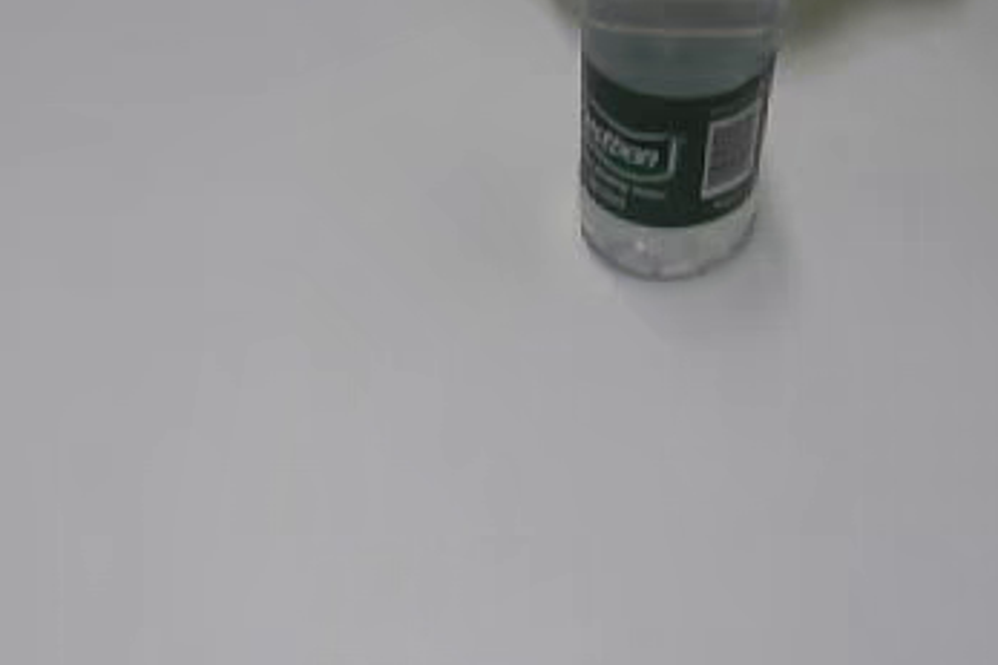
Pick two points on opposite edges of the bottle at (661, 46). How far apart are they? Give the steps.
Physical size ≈ 5.4 cm
Edge pixels: (585, 44), (775, 49)
Size in pixels = √((775 - 585)² + (49 - 44)²) = 190 px
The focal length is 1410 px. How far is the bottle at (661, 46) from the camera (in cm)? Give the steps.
Depth = focal length · physical size / size in pixels = 1410 · 5.4 / 190 = 40.1 cm
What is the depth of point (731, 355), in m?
0.441
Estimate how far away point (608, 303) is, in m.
0.457
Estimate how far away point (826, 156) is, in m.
0.496
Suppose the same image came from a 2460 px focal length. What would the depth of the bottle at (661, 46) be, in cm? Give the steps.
Depth = focal length · physical size / size in pixels = 2460 · 5.4 / 190 = 69.9 cm
